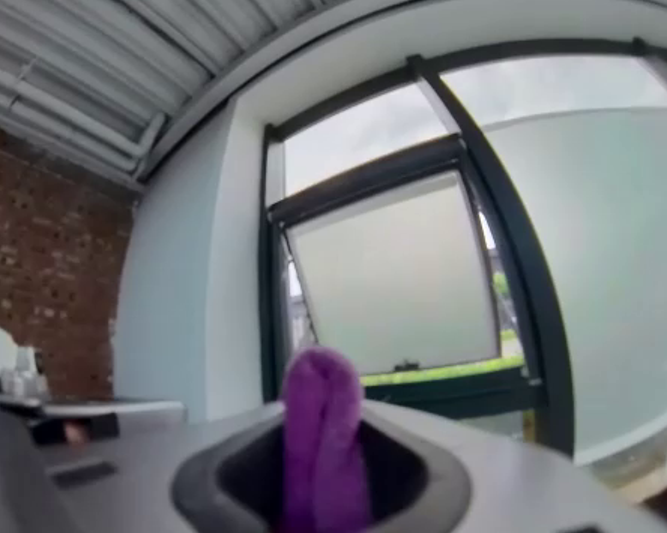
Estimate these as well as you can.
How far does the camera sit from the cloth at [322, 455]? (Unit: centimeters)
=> 7.1 cm
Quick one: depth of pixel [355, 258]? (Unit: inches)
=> 37.4 in
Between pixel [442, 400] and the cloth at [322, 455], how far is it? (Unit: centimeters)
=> 60.0 cm
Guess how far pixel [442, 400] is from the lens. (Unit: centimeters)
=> 51.1 cm
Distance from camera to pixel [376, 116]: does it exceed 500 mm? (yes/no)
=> yes
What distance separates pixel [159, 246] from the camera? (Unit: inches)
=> 36.1 in
